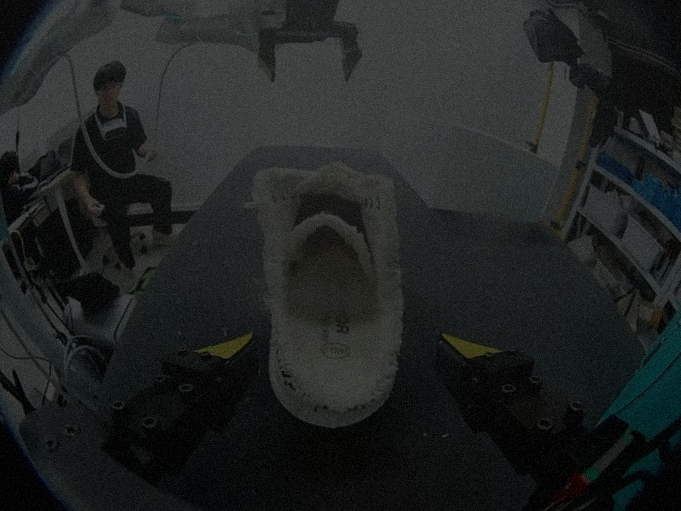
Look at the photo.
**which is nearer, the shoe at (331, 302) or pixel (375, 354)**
Pixel (375, 354).

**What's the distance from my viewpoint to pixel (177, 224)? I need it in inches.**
63.8 in.

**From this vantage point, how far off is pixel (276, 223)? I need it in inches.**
5.5 in.

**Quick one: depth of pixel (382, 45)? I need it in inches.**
39.8 in.

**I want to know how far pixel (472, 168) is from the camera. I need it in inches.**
13.0 in.

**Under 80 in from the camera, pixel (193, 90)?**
Yep.

